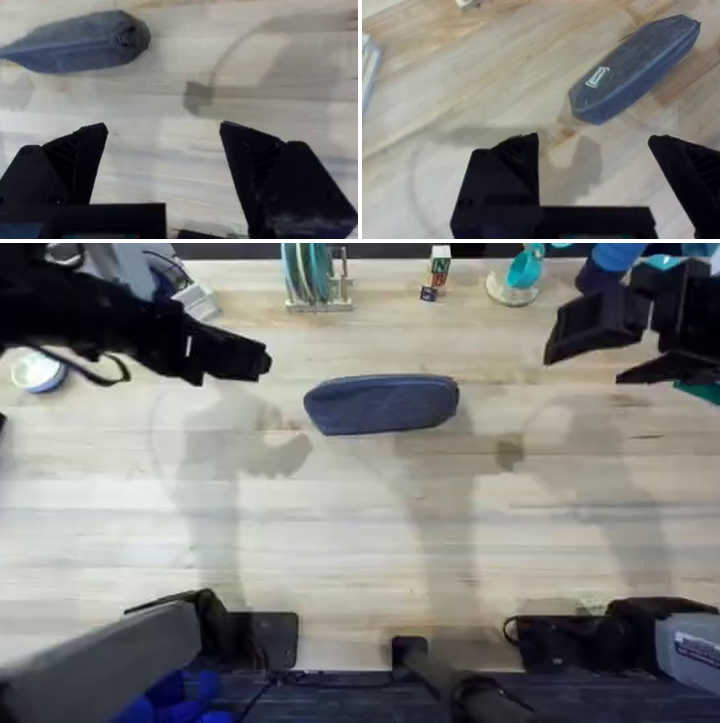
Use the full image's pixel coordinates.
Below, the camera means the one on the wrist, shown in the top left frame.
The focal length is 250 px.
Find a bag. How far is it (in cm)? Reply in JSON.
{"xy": [77, 40], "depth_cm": 35.1}
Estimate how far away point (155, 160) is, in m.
0.44
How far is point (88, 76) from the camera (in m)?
0.45
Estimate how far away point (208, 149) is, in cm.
40.4
